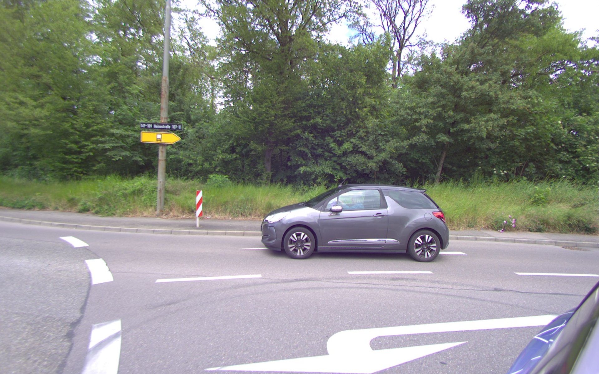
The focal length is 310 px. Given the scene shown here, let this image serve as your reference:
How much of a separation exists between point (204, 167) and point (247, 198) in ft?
17.1

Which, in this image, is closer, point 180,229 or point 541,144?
point 180,229

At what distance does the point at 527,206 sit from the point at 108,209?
14.0 metres

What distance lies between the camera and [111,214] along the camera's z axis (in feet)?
35.6

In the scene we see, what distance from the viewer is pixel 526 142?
40.5ft

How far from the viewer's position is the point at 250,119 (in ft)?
45.3

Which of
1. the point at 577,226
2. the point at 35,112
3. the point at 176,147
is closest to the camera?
the point at 577,226

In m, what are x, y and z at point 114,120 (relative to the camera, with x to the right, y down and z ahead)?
(-9.47, -3.18, 16.19)

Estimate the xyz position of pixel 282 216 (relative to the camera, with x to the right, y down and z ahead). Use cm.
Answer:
(-27, 64, 621)

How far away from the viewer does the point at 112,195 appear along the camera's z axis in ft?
37.7

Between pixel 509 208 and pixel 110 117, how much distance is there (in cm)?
1736

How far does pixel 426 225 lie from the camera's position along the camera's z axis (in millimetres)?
5983

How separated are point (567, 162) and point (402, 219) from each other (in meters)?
11.6

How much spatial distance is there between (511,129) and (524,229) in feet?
18.4

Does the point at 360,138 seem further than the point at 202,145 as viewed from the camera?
No

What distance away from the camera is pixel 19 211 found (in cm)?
1131

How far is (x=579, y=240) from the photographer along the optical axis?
8207 millimetres

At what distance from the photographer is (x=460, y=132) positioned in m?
12.8

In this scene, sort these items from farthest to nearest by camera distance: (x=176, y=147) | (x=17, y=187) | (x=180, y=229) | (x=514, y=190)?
(x=176, y=147) → (x=17, y=187) → (x=514, y=190) → (x=180, y=229)

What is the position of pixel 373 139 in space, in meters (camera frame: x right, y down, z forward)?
(3.53, -1.92, 14.00)

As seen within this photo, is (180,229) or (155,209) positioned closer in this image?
(180,229)

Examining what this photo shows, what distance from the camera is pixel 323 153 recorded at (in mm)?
16081

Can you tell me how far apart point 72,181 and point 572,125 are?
2042 cm
